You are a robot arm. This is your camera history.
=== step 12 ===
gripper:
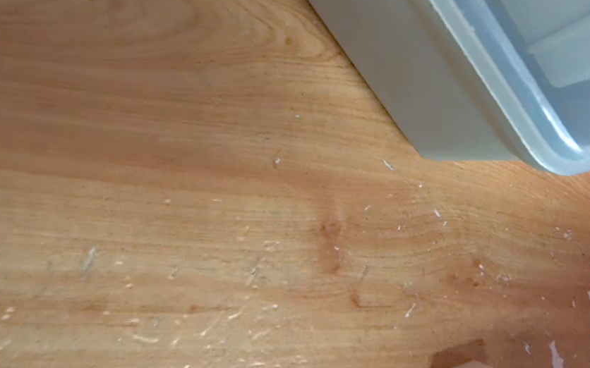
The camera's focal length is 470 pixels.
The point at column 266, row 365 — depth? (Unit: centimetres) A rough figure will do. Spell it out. Twenty-four centimetres.
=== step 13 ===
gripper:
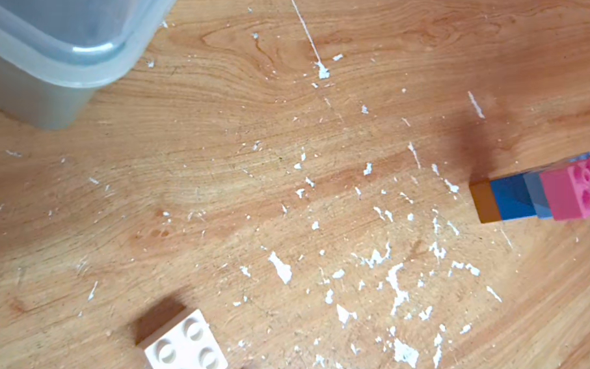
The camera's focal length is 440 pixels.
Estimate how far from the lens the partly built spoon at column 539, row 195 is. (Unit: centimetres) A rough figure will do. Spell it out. Thirty-two centimetres.
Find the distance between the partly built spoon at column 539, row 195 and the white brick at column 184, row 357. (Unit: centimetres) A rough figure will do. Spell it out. Twenty-six centimetres.
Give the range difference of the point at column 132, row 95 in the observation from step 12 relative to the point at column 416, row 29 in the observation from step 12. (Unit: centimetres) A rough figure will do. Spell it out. Five centimetres.
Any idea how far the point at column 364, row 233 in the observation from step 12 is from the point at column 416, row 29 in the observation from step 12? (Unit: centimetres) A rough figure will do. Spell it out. Eleven centimetres.
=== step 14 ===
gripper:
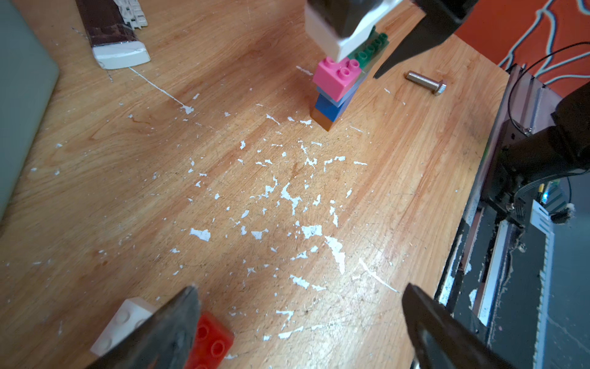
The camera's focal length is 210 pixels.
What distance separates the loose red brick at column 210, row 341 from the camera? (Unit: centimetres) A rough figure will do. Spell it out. Sixteen centimetres.
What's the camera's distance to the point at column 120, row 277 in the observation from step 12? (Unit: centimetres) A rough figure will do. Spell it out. Twenty-three centimetres.
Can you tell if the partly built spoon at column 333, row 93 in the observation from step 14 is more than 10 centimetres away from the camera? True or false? True.
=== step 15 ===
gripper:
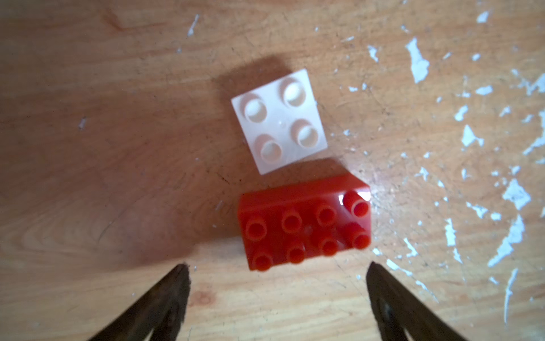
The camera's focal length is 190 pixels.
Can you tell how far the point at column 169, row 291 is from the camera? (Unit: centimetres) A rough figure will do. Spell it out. Eight centimetres.
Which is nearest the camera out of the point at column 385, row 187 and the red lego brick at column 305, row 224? The red lego brick at column 305, row 224.
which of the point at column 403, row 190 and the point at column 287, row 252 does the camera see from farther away The point at column 403, row 190.
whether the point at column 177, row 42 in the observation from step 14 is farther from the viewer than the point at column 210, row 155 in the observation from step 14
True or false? True.
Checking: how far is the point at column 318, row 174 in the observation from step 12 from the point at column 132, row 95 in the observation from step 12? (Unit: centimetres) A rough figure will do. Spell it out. Nine centimetres.
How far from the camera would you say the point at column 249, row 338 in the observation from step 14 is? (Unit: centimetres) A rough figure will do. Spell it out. Eighteen centimetres.
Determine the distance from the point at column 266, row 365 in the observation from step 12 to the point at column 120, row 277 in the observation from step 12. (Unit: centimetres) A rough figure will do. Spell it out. Seven centimetres.
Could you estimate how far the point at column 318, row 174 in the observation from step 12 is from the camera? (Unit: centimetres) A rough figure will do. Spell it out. Twenty-five centimetres.
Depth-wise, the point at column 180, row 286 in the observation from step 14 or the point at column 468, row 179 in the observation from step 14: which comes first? The point at column 180, row 286 in the observation from step 14.
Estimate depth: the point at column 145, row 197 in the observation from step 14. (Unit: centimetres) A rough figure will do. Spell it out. Twenty centimetres.
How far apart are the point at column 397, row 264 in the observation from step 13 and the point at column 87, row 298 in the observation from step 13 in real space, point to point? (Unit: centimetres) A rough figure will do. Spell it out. Twenty-one centimetres.
